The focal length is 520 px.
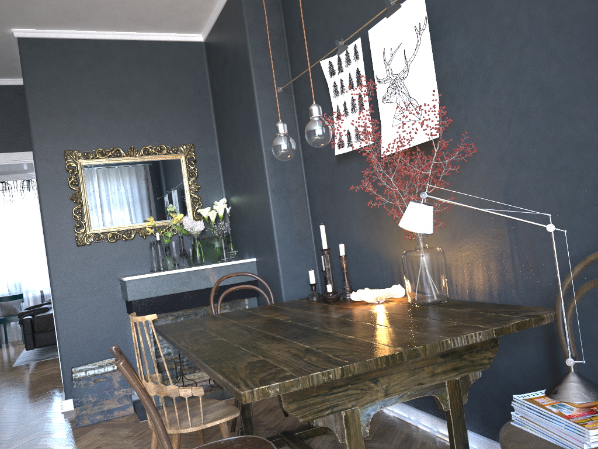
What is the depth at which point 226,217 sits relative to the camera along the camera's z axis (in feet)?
15.2

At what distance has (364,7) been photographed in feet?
9.16

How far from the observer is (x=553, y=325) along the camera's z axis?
192cm

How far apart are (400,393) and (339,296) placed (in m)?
1.08

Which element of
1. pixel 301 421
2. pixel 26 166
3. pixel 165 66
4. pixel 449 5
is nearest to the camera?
pixel 301 421

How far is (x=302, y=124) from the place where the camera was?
3695 mm

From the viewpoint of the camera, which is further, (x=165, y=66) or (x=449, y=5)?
(x=165, y=66)

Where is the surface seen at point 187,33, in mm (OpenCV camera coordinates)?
(-978, -1755, 4554)

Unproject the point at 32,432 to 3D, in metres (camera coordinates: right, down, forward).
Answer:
(-1.84, 1.38, 3.58)

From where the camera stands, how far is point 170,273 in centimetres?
382

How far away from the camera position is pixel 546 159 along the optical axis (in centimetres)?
185

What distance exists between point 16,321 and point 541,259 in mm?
8558

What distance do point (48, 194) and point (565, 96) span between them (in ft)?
12.2

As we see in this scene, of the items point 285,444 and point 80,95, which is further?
point 80,95

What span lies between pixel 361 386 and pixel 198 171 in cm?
333

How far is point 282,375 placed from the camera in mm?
1365

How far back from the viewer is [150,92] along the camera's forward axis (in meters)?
4.45

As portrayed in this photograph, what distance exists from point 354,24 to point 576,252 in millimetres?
1784

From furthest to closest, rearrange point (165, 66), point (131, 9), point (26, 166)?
point (26, 166) → point (165, 66) → point (131, 9)

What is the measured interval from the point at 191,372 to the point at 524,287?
3124 millimetres

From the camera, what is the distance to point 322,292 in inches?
147

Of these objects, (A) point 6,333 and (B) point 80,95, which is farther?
(A) point 6,333

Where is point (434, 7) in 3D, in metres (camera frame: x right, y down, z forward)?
(0.60, -1.00, 2.29)
